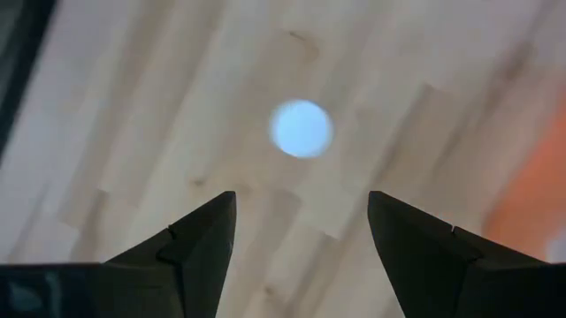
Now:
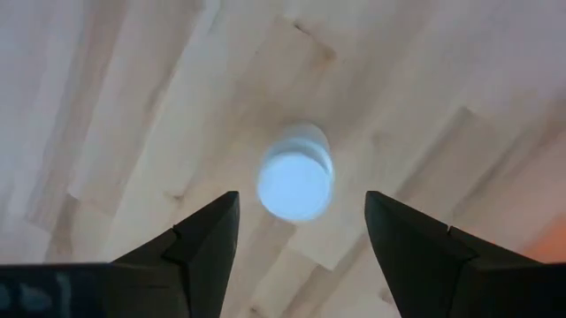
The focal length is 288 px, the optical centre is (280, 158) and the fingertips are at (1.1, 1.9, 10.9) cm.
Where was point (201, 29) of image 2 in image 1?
[217, 43]
